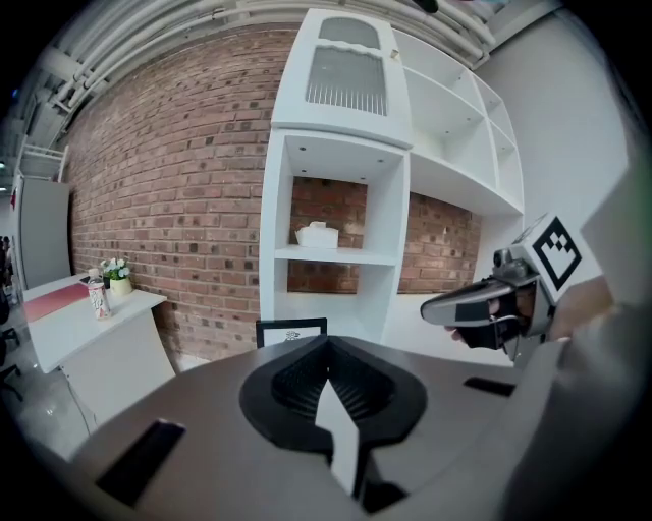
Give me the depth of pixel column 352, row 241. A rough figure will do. 627 mm
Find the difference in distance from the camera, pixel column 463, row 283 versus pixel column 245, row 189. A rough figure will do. 227 mm
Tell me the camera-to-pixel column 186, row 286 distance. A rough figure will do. 562 mm
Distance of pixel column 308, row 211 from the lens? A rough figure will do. 582 mm
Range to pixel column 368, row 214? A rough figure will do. 498 mm
